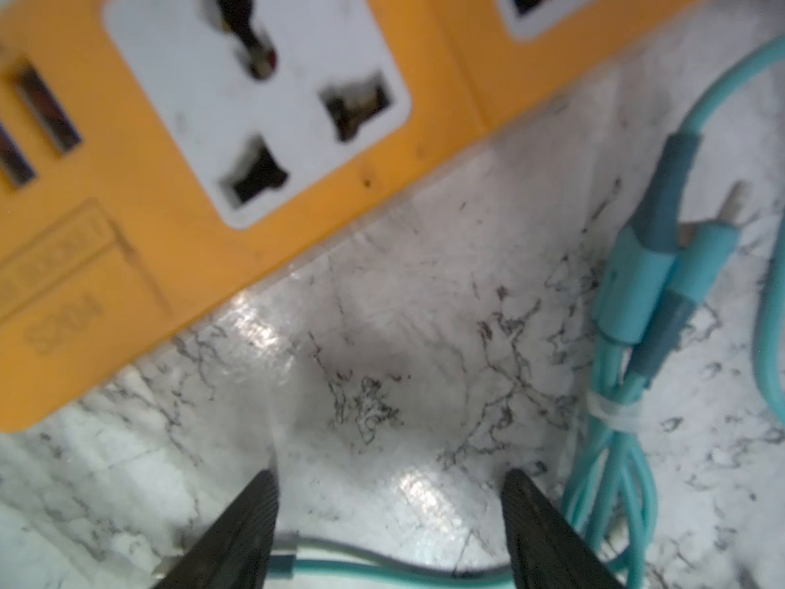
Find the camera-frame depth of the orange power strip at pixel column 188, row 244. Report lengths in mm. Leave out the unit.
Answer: 54
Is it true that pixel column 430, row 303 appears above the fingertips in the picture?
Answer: yes
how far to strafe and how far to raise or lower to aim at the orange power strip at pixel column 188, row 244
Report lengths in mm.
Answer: left by 32, up by 71
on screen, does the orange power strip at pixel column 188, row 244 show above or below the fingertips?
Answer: above
